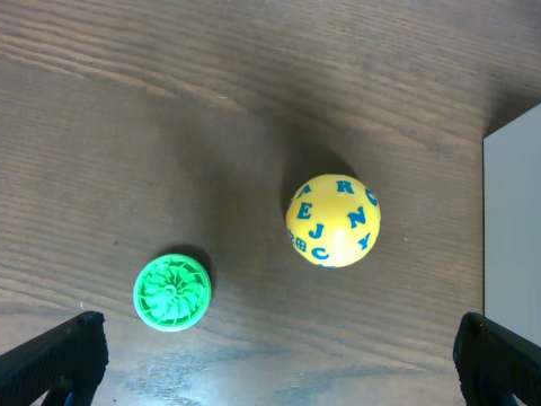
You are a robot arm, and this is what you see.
I need the distance from the fingertips to the green disc seen at x=174, y=292.
6.6 inches
How far off is the yellow ball seen at x=334, y=209 from the hand's fingertips?
5.7 inches
